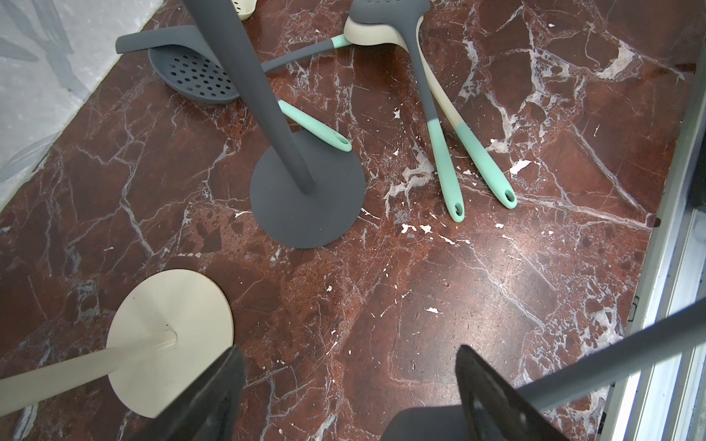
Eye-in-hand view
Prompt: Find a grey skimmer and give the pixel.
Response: (198, 76)

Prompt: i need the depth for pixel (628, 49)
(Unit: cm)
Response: Along the camera's viewing axis, pixel (628, 49) is 32.1 cm out.

